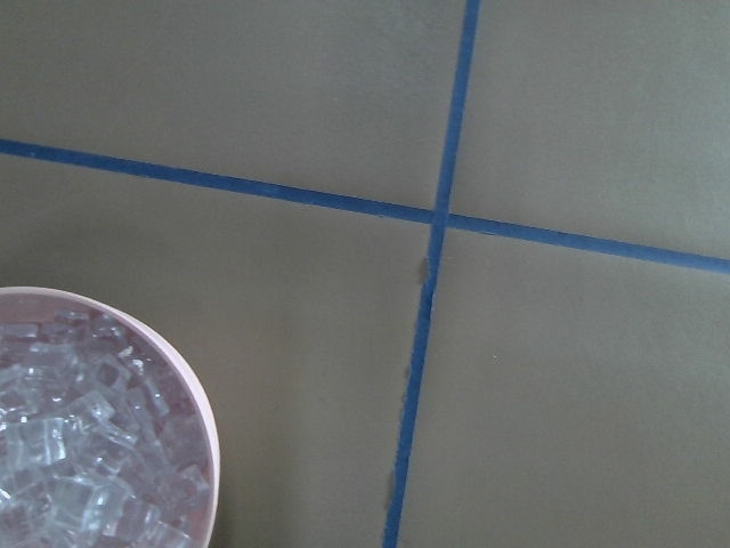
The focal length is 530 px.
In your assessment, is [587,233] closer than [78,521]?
No

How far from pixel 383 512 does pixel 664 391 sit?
0.716 ft

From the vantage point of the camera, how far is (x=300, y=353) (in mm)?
371

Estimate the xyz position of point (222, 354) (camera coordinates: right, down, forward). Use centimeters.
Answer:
(-10.0, 5.7, 36.9)

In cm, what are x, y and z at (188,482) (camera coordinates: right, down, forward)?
(-10.5, 12.4, 31.1)

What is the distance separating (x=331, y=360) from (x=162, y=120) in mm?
207

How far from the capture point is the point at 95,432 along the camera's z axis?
30.7 cm

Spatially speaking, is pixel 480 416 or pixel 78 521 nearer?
pixel 78 521

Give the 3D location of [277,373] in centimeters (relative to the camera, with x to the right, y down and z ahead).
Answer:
(-6.2, 7.1, 37.0)

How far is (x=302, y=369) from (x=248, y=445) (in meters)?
0.065

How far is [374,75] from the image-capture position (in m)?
0.379

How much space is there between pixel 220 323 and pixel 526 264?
22.1 centimetres

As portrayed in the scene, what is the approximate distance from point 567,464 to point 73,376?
0.330 m

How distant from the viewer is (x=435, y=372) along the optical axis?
0.374 m

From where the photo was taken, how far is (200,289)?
1.215 feet

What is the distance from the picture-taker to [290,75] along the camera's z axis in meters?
0.377

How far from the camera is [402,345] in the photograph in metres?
0.373

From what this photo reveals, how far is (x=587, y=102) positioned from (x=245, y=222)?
26.2 centimetres

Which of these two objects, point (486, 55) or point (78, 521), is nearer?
point (78, 521)

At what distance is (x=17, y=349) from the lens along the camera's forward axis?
31.5 cm

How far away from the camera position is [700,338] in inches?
14.97
